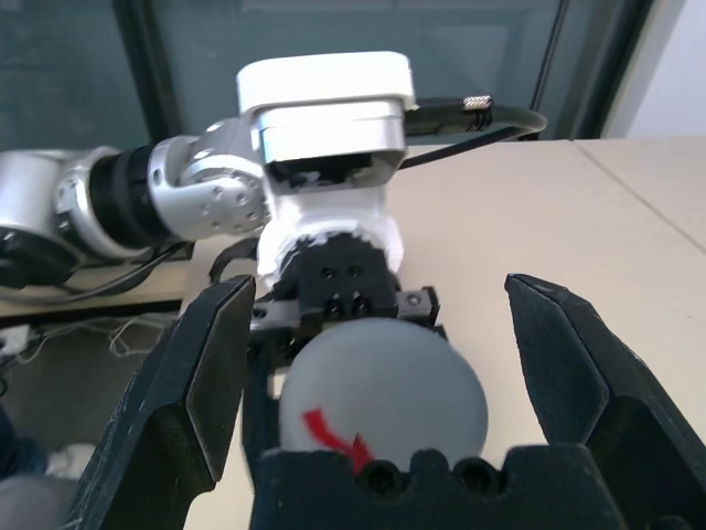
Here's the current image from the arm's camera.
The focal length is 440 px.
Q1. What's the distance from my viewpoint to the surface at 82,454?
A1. ~40.8 inches

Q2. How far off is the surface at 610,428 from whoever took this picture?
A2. ~3.1 inches

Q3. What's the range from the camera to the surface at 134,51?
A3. ~49.2 inches

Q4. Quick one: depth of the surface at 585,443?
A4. ~3.2 inches

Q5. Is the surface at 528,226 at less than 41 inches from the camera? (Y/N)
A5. Y

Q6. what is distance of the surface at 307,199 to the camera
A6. ~7.6 inches

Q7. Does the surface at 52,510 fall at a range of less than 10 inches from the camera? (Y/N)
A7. N

